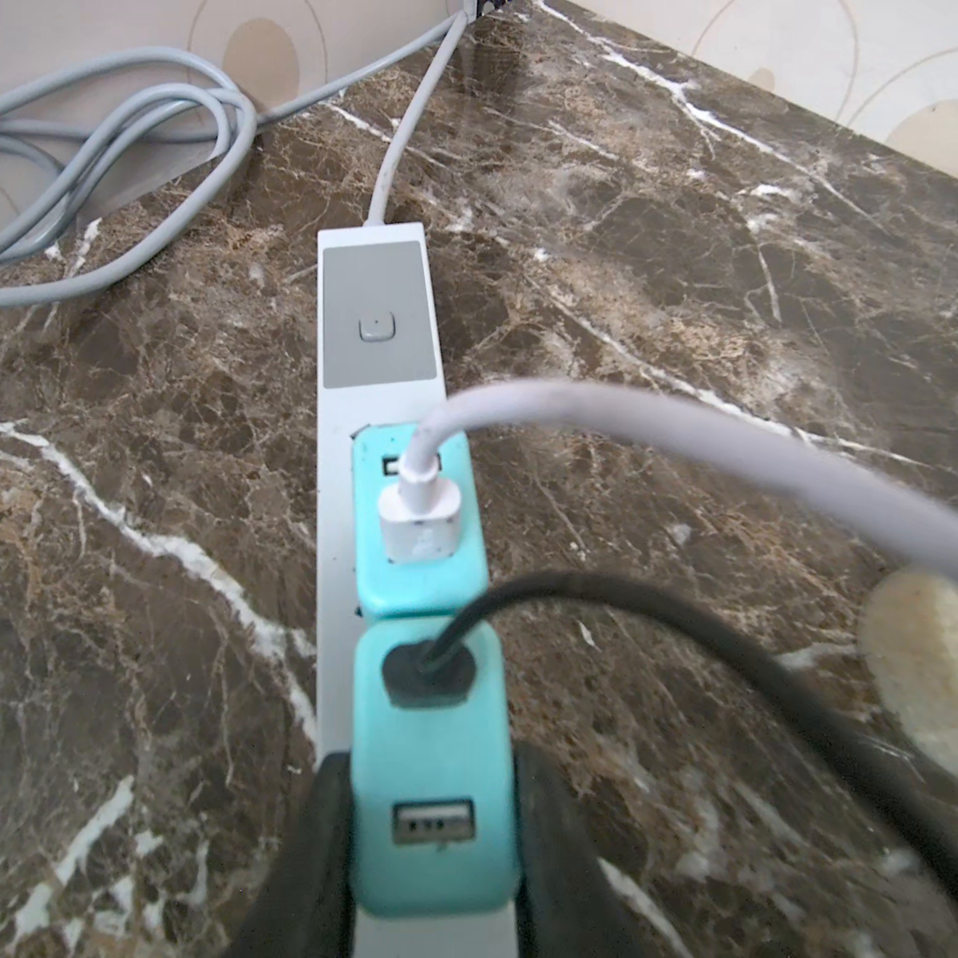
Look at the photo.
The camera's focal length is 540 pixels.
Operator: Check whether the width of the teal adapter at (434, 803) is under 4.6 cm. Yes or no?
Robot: yes
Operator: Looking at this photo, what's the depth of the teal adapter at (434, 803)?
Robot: approx. 8.1 cm
